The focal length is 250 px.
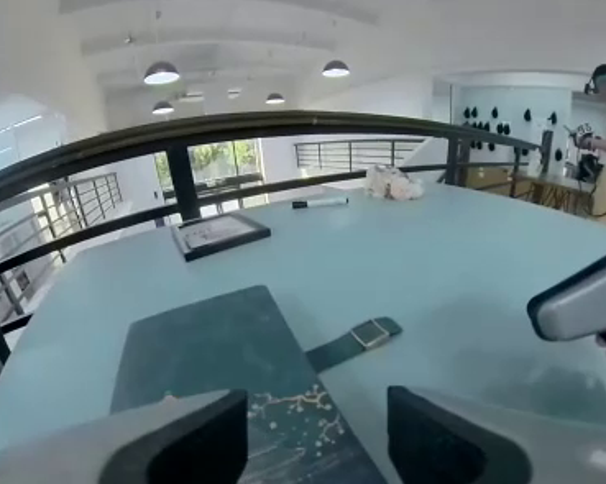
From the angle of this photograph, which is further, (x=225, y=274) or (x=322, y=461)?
(x=225, y=274)

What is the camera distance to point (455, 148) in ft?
3.934

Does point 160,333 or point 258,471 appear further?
point 160,333

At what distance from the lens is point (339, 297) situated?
25.2cm

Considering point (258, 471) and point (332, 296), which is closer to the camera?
point (258, 471)

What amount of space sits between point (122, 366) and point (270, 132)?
71.6 centimetres

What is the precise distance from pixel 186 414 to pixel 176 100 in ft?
21.447

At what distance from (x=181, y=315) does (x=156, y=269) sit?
18.0cm

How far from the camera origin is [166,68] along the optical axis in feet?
9.399

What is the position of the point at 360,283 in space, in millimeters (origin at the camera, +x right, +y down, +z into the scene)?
(66, 47, 275)

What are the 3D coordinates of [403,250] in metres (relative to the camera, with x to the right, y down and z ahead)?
(0.148, 0.010, 0.349)

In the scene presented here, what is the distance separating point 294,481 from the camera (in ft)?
0.273

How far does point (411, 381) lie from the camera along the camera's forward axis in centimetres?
14.5

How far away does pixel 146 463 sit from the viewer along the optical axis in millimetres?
38

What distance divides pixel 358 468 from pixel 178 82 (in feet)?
21.068

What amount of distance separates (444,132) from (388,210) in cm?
91.0

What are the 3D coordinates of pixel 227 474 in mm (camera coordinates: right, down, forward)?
(-28, 79, 63)

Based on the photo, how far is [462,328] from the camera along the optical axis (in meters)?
0.186

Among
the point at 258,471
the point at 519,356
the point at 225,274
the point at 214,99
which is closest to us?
the point at 258,471

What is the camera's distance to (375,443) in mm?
109

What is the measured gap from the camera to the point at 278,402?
0.127 metres

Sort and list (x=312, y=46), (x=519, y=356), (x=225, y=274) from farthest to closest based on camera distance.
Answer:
(x=312, y=46)
(x=225, y=274)
(x=519, y=356)

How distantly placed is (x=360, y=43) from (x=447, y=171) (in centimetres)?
495.2
